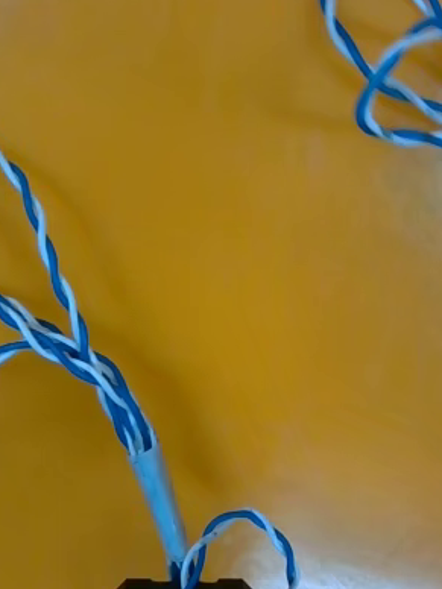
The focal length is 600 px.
1. Depth estimate for the spot at pixel (316,85), please. Measure in centimetres.
9.7
2. Depth to the spot at pixel (93,76), please. Measure in centimetres.
9.5
3. Camera distance of the spot at pixel (28,214)? Measure in centimetres.
10.1
4. Say the depth of the spot at pixel (348,47). Measure in centimetres.
9.3
5. Less than 25 centimetres between the lens and the spot at pixel (392,355)?
Yes
6. Need depth of the spot at pixel (131,286) from the camera. Measure in centimetres.
10.6
7. The spot at pixel (304,252) is less than 5 centimetres from camera, true?
No
8. Judging from the image, how far is the spot at pixel (316,85) from the spot at pixel (131,286)? Measure in centimetres.
4.5
